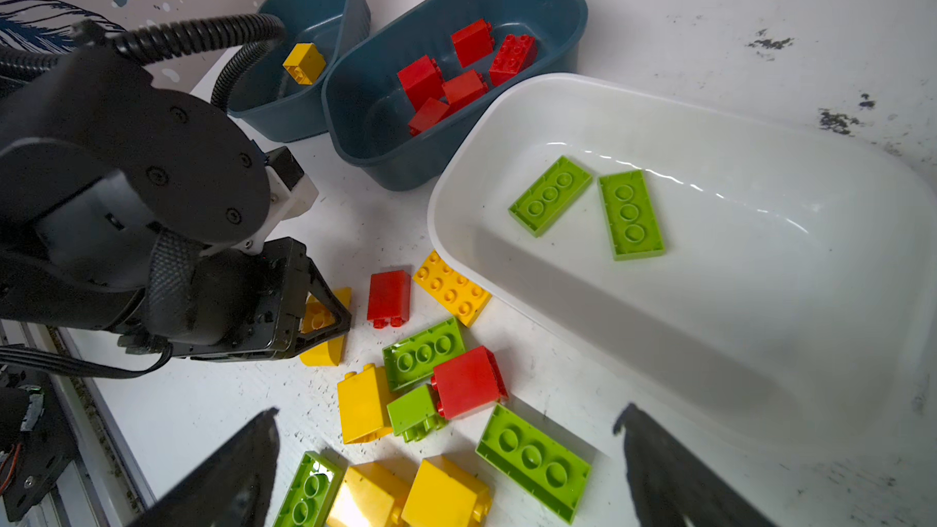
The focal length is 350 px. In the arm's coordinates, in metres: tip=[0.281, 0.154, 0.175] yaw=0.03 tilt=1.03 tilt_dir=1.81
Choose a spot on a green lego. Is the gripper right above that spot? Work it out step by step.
Green lego: at (544, 468)
Where the gripper would land: (529, 435)
Offset right in the picture ≈ 0.008 m
Offset up in the picture ≈ -0.016 m
Picture right, in the arm's axes = (cos(yaw), sin(yaw)) = (cos(0.03), sin(0.03)) = (1.000, 0.030)
Picture up, in the arm's axes = (-sin(yaw), cos(yaw)) = (-0.030, 1.000)
Move = offset right * picture right + offset up * picture up = 0.008 * (1.000, 0.030) + (-0.016) * (-0.030, 1.000) = (0.008, -0.016) m
New position = tip + move = (0.281, 0.154) + (0.008, -0.016) = (0.289, 0.138) m
Distance to move = sqrt(0.008^2 + (-0.016)^2) = 0.018 m
Lined up (within 0.02 m)? 0.018 < 0.02, so yes
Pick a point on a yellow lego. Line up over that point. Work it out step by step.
Yellow lego: at (451, 289)
Where the gripper would land: (529, 435)
Offset right in the picture ≈ -0.049 m
Offset up in the picture ≈ 0.097 m
Picture right, in the arm's axes = (cos(yaw), sin(yaw)) = (cos(0.03), sin(0.03)) = (1.000, 0.030)
Picture up, in the arm's axes = (-sin(yaw), cos(yaw)) = (-0.030, 1.000)
Move = offset right * picture right + offset up * picture up = -0.049 * (1.000, 0.030) + 0.097 * (-0.030, 1.000) = (-0.052, 0.096) m
New position = tip + move = (0.281, 0.154) + (-0.052, 0.096) = (0.229, 0.250) m
Distance to move = sqrt((-0.052)^2 + 0.096^2) = 0.109 m
Lined up to begin with (within 0.02 m)? 0.109 >= 0.02, so no
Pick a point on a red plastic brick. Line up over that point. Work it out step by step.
Red plastic brick: at (469, 384)
Where the gripper would land: (529, 435)
Offset right in the picture ≈ -0.031 m
Offset up in the picture ≈ 0.028 m
Picture right, in the arm's axes = (cos(yaw), sin(yaw)) = (cos(0.03), sin(0.03)) = (1.000, 0.030)
Picture up, in the arm's axes = (-sin(yaw), cos(yaw)) = (-0.030, 1.000)
Move = offset right * picture right + offset up * picture up = -0.031 * (1.000, 0.030) + 0.028 * (-0.030, 1.000) = (-0.032, 0.027) m
New position = tip + move = (0.281, 0.154) + (-0.032, 0.027) = (0.249, 0.181) m
Distance to move = sqrt((-0.032)^2 + 0.027^2) = 0.042 m
Lined up to begin with (within 0.02 m)? 0.042 >= 0.02, so no
